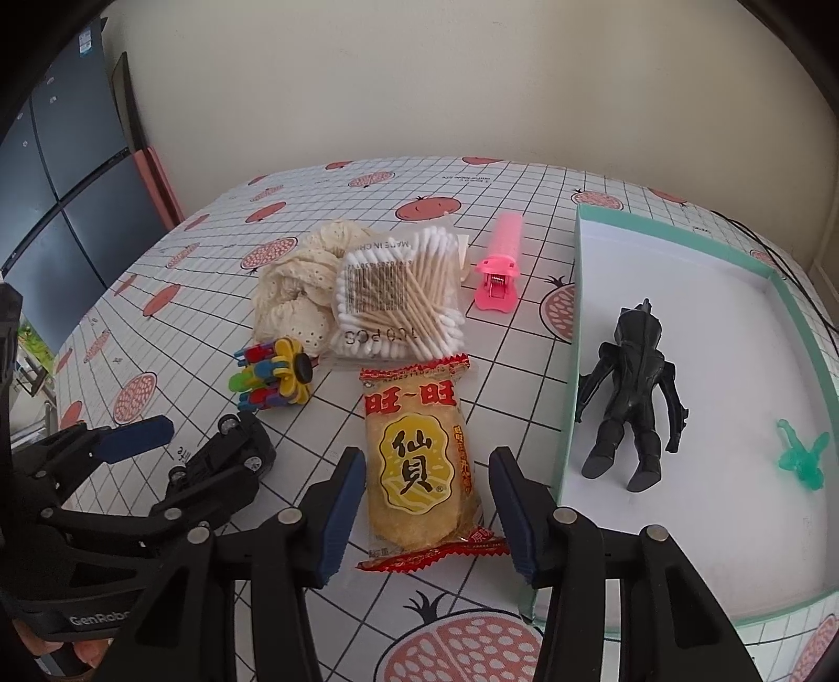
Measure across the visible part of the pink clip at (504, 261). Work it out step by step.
Physical span ≈ 2.2 cm
Opposite edges: (482, 259), (518, 263)
Span in the image = √((518 - 482)² + (263 - 259)²) = 36 px
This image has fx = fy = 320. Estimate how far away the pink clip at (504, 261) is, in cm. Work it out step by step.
Depth = focal length · physical span / span in the image = 320 · 2.2 / 36 = 19.6 cm
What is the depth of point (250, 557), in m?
0.060
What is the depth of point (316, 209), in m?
0.365
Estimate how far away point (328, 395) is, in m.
0.172
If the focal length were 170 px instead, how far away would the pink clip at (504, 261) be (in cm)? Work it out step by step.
Depth = focal length · physical span / span in the image = 170 · 2.2 / 36 = 10.4 cm
